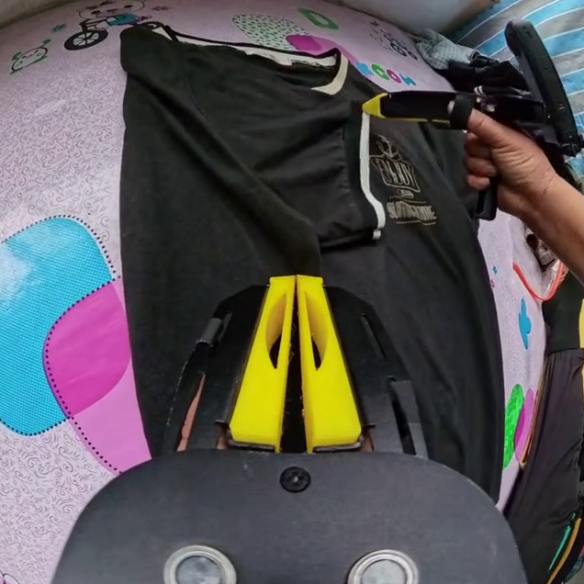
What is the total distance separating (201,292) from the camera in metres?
0.189

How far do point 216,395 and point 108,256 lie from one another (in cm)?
16.2

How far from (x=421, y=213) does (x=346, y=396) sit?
0.325m

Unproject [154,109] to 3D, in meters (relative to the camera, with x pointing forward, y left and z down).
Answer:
(0.194, 0.135, -0.178)

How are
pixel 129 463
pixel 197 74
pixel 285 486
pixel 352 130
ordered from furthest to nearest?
1. pixel 352 130
2. pixel 197 74
3. pixel 129 463
4. pixel 285 486

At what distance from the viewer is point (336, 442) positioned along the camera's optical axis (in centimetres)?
6.2

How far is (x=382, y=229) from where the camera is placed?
278 millimetres

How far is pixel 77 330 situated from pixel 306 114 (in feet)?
1.067

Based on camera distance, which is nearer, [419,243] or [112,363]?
[112,363]

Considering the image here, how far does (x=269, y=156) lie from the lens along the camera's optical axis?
0.771 feet

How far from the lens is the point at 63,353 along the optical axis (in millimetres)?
141

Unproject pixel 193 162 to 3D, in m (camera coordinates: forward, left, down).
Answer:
(0.203, 0.088, -0.115)

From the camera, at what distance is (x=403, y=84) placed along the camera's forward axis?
17.36 inches

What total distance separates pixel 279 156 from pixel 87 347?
0.793 feet

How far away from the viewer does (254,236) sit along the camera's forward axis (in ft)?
0.698

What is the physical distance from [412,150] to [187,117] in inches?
13.13

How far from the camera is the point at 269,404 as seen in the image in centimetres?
7.0

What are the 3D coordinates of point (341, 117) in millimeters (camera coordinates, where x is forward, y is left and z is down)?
(291, -66, -228)

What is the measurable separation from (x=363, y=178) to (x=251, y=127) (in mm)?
138

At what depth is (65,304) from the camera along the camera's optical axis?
0.147m

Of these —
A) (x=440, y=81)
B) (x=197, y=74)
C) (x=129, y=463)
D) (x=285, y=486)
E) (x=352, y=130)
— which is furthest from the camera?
(x=440, y=81)

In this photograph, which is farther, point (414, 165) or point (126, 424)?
point (414, 165)
